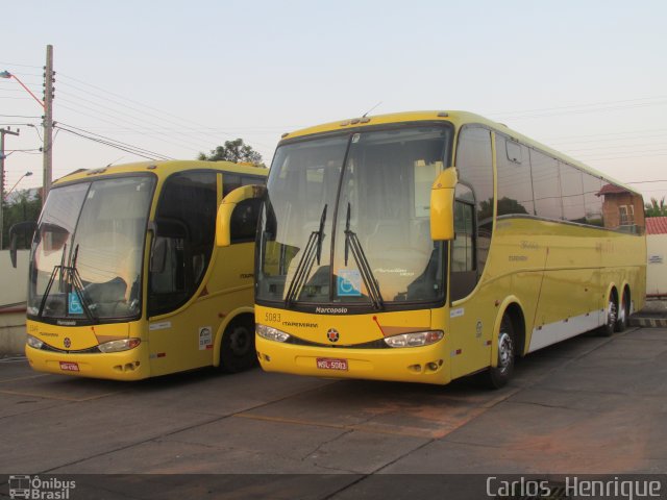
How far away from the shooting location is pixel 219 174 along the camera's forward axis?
36.0ft

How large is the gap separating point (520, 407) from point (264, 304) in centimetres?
324

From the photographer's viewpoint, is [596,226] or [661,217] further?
[661,217]

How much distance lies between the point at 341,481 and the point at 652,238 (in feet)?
61.0

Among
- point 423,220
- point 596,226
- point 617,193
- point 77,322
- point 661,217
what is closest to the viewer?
point 423,220

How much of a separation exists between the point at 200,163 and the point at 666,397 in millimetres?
7278

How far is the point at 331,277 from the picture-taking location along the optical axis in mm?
7656

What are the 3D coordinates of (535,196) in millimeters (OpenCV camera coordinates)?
(3041, -809, 10242)

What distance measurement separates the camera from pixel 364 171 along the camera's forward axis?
786 cm

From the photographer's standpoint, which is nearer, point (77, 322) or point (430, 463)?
point (430, 463)

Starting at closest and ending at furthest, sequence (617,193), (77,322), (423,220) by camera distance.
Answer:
1. (423,220)
2. (77,322)
3. (617,193)

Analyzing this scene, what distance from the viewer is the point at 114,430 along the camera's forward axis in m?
7.40

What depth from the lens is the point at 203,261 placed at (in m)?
10.4

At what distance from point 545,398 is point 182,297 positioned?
5209 millimetres

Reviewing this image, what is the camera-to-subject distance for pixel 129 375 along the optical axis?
30.1 feet

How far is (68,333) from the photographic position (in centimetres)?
945

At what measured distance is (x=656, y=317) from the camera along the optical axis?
60.4 ft

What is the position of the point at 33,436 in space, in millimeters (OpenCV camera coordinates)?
(-3182, 1987, 7215)

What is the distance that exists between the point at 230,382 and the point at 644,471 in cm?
629

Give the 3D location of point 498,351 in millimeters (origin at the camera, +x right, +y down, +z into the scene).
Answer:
(2111, 1298, 8680)

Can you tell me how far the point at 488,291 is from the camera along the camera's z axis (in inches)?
329

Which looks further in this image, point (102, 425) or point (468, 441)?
point (102, 425)

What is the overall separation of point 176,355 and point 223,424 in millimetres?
2620
